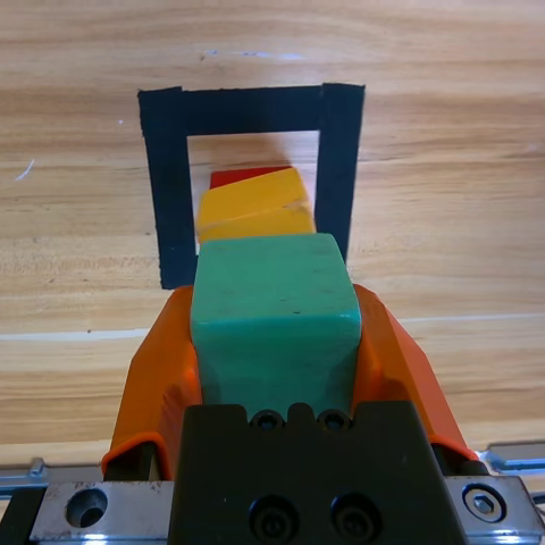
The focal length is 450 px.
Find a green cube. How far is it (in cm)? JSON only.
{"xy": [275, 311], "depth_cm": 10.3}
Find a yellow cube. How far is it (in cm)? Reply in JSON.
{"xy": [265, 204], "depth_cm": 14.9}
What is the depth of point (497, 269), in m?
0.25
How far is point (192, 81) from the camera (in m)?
0.20
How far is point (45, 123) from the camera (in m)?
0.20
